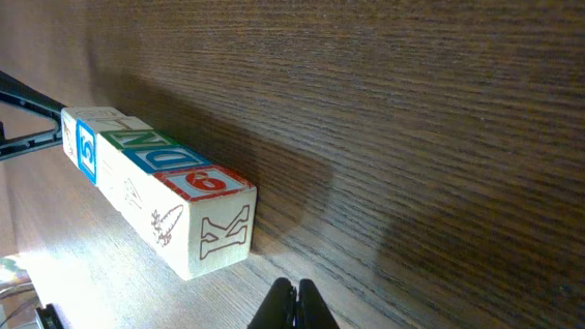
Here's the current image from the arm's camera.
How far off is the spot at pixel 379,85 from whoever took this picture in centimetres?
Answer: 9.0 cm.
Work out how far the spot at pixel 280,31 is from the camera's viewpoint. I need it in centimetres.
Answer: 11.2 cm.
Work out how far the spot at pixel 30,90 is from the camera's viewpoint. I need it in centimetres.
Answer: 20.6 cm.
Quick one: depth of the spot at pixel 99,228 in centimetres?
Answer: 27.9 cm.
